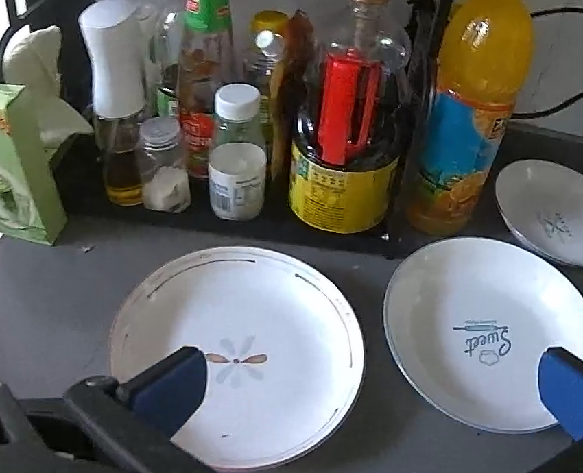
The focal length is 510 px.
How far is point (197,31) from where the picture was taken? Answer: 42.5cm
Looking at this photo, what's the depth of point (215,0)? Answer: 40.9cm
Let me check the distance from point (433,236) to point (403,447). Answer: 23.8cm
